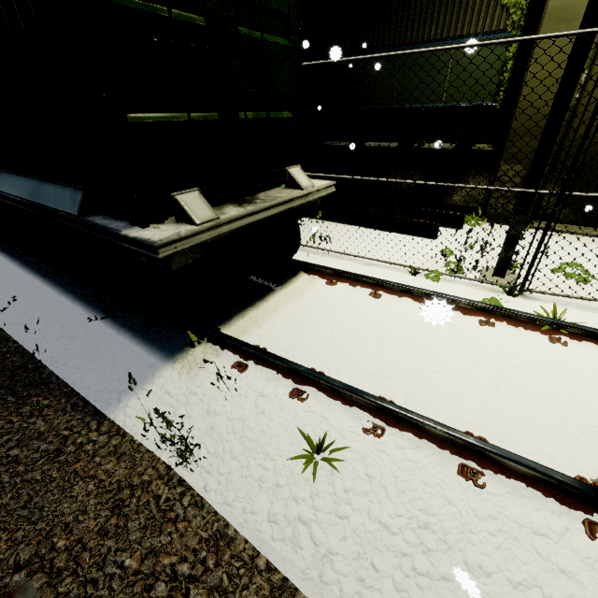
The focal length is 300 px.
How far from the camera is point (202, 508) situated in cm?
215

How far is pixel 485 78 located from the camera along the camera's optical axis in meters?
8.12

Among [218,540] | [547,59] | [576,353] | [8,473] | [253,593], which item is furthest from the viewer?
[547,59]

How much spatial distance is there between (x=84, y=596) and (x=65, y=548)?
1.11 ft

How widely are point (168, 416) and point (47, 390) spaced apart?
1466 mm

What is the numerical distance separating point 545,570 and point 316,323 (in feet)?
8.80

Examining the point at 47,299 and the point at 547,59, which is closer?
the point at 47,299

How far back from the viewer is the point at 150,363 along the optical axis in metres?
3.23

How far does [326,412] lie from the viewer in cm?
260

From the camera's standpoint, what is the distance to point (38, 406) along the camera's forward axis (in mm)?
2889

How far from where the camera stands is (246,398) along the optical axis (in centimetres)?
278

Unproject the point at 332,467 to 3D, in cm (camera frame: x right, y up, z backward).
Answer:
(25, -126, -224)

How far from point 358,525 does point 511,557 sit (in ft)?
2.91

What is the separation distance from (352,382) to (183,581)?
6.12ft

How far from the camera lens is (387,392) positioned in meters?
2.79

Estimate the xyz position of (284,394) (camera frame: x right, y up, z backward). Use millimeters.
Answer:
(-135, -893, -2787)

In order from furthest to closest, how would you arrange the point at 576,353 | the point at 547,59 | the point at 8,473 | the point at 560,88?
the point at 547,59, the point at 560,88, the point at 576,353, the point at 8,473

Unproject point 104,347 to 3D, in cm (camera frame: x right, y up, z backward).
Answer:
(-231, -57, -354)

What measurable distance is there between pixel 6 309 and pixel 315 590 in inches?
209

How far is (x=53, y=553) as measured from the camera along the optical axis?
1858mm

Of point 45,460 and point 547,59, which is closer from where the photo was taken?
point 45,460

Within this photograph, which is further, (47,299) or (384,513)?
(47,299)

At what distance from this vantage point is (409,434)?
94.7 inches
